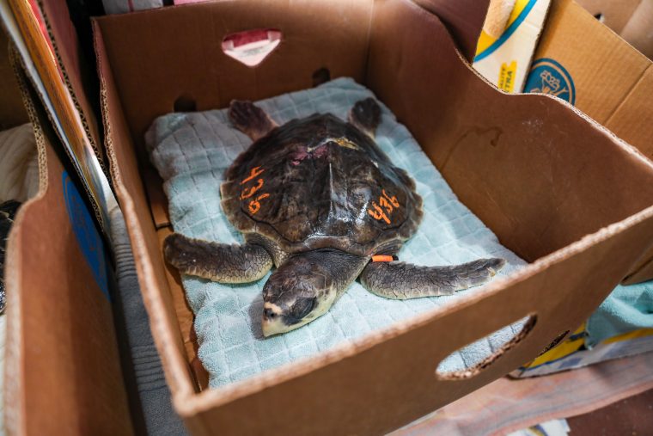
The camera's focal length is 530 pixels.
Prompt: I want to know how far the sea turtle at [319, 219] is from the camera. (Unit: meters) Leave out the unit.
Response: 0.535

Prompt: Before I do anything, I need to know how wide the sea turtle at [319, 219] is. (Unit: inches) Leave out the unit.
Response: 11.9

